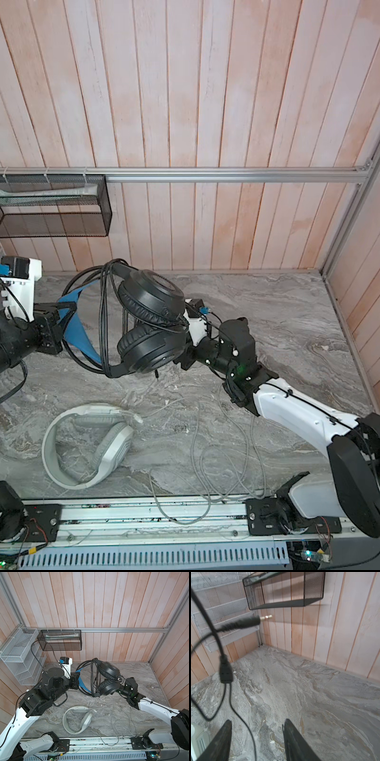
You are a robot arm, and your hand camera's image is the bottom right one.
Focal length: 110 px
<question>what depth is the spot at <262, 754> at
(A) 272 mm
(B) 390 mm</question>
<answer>A</answer>
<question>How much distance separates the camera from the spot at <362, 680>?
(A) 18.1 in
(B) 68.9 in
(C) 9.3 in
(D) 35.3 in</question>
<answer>A</answer>
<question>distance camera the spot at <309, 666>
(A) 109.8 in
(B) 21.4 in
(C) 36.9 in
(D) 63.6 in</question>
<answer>B</answer>
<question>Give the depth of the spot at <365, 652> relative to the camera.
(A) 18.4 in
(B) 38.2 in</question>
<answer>A</answer>
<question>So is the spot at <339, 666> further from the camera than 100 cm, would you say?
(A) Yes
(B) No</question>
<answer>B</answer>
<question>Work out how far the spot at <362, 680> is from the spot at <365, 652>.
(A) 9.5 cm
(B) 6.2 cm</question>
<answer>A</answer>
